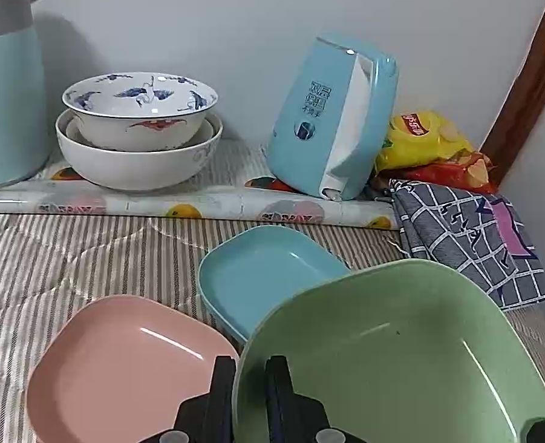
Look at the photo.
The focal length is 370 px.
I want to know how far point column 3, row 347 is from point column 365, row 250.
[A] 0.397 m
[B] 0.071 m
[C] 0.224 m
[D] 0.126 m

A

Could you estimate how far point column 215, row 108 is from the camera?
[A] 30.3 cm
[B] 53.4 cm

B

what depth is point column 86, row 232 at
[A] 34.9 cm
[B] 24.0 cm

A

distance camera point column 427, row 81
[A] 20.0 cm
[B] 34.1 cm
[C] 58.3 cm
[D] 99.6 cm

C

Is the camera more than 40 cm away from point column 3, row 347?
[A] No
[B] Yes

A

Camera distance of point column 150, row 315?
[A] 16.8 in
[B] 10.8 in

B

